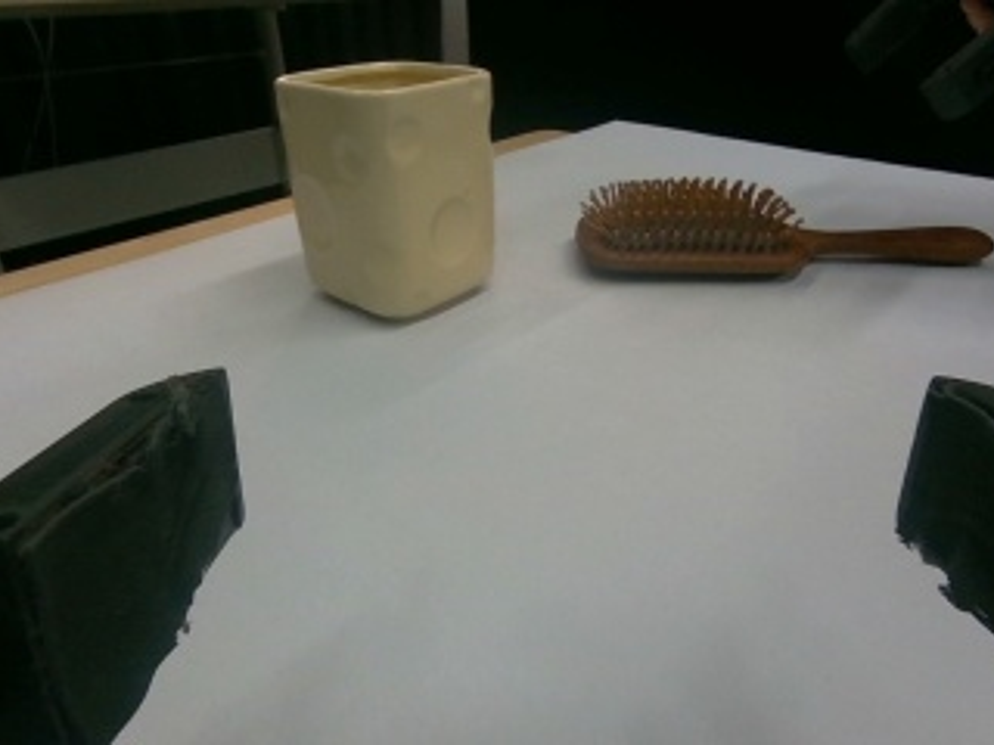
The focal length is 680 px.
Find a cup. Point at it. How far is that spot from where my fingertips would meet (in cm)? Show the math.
Where the fingertips would meet: at (563, 417), depth ≈ 11.4 cm
Cup: at (386, 184), depth ≈ 29.5 cm
Ahead = object depth − fingertip depth = 29.5 − 11.4 = 18.1 cm
Right of the fingertips ≈ -6.2 cm
Down from the fingertips ≈ -9.0 cm
Straight-line distance = √(ahead² + right² + down²) = √(18.1² + (-6.2)² + (-9.0)²) = 21.1 cm
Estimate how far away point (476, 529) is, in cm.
21.8
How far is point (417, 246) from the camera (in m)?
0.32
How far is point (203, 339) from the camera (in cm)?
32.8
